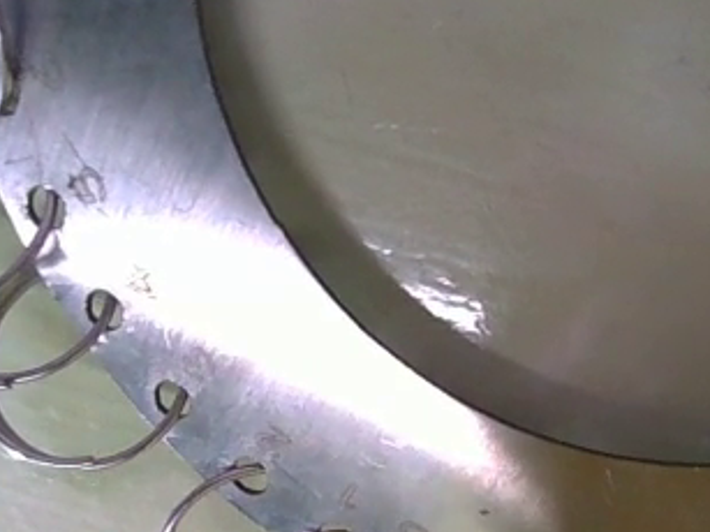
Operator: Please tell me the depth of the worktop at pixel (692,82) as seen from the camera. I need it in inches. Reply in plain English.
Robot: The distance between the camera and the worktop at pixel (692,82) comes out to 3.0 inches.
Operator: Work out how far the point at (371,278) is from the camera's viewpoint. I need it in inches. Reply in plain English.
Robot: The picture puts the point at (371,278) at a depth of 3.6 inches.
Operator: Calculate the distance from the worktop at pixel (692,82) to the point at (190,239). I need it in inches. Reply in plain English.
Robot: The worktop at pixel (692,82) and the point at (190,239) sit about 2.0 inches from each other.
